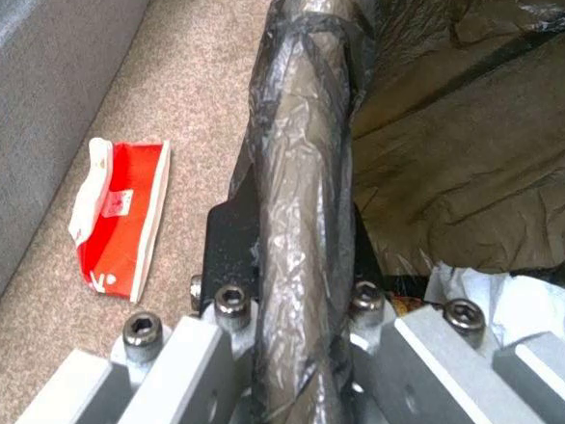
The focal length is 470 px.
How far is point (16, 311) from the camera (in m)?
0.519
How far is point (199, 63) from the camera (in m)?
0.689
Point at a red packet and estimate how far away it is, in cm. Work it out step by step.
Position in the image: (121, 194)
Edges: (75, 206), (159, 224)
Size in the image = sqrt((159 - 75)^2 + (224 - 206)^2) = 86 px
Real size: about 9.9 cm
Depth = focal length * real size / size in the image = 470 * 9.9 / 86 = 54.1 cm
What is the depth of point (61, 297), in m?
0.520
